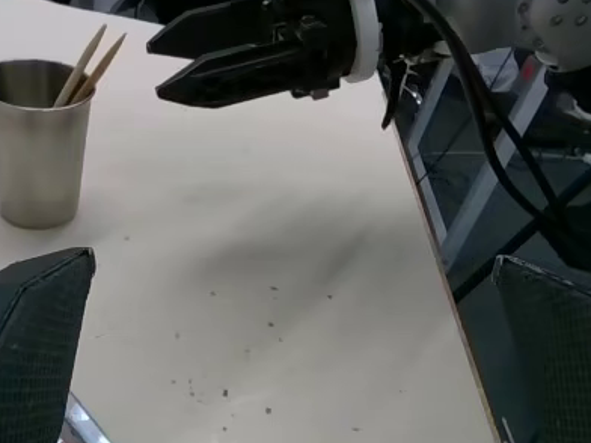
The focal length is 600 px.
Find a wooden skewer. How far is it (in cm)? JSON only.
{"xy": [79, 67], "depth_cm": 33.8}
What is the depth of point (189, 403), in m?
0.28
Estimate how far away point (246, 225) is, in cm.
40.4
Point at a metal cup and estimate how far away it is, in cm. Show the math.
Location: (35, 139)
Edges: (27, 61), (59, 225)
Size in the image = √((59 − 27)² + (225 − 61)²) = 167 px
True size ≈ 9.8 cm
Distance = focal length × true size ÷ size in the image = 600 × 9.8 ÷ 167 = 35.2 cm
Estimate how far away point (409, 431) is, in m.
0.29
